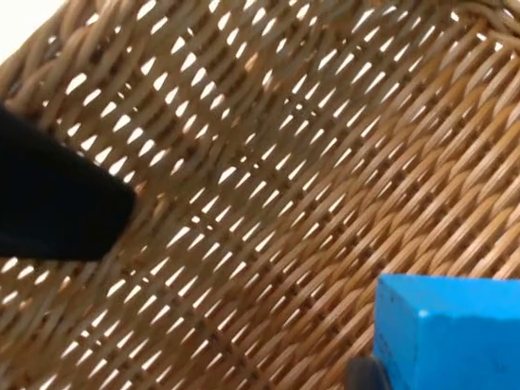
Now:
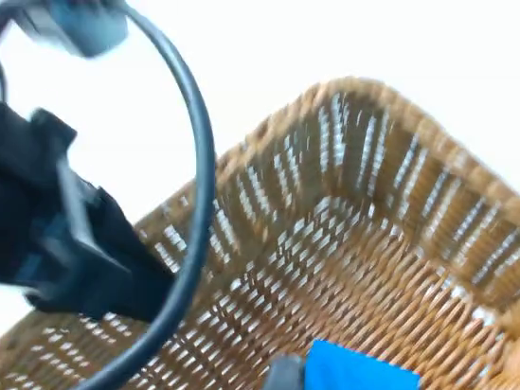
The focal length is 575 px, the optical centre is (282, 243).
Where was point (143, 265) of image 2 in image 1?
[21, 153]
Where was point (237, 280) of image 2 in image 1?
[233, 165]
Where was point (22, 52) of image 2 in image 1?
out of view
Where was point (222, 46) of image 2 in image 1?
out of view
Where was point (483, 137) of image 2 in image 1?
out of view
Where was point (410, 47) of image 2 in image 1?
out of view
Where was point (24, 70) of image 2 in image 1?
out of view
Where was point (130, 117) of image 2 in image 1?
out of view
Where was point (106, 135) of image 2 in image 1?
out of view
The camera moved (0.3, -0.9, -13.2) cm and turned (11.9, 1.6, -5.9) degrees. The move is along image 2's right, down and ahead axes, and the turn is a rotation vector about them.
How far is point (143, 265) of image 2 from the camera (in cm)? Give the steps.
In image 1: (21, 153)
Lens distortion: small
Without the rotation = (21, 153) rotated by (-11.9, -1.6, 5.9) degrees = (10, 246)
Disparity in x = 10 - 143 = -133 px
Pixels from centre = 10 - 282 = -272 px
Depth = (focal length × move right - pixels from centre × move ahead) / disparity = (575 × 0.3 - (-272) × (-13.2)) / (-133) = (172.5 - 3590.4) / (-133) = -3417.9 / (-133) = 25.7 cm
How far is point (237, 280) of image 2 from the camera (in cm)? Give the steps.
In image 1: (233, 165)
Lens distortion: small
Without the rotation = (233, 165) rotated by (-11.9, -1.6, 5.9) degrees = (219, 279)
Disparity in x = 219 - 237 = -18 px
Pixels from centre = 219 - 282 = -63 px
Depth = (focal length × move right - pixels from centre × move ahead) / disparity = (575 × 0.3 - (-63) × (-13.2)) / (-18) = (172.5 - 831.6) / (-18) = -659.1 / (-18) = 36.6 cm
